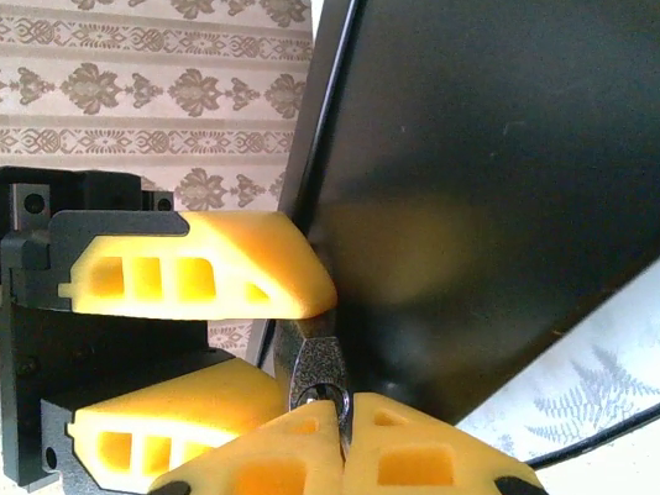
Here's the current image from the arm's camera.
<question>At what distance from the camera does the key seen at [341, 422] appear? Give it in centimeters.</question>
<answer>The key seen at [341, 422] sits about 8.1 centimeters away.</answer>
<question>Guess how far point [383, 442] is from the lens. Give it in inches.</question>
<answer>Looks like 2.9 inches.</answer>
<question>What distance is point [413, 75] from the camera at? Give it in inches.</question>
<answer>Roughly 3.5 inches from the viewpoint.</answer>
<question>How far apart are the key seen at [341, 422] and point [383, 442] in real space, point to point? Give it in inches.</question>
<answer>Around 0.4 inches.</answer>
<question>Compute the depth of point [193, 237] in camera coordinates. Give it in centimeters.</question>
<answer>The depth is 11.1 centimeters.</answer>
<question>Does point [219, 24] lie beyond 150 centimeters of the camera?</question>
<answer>no</answer>
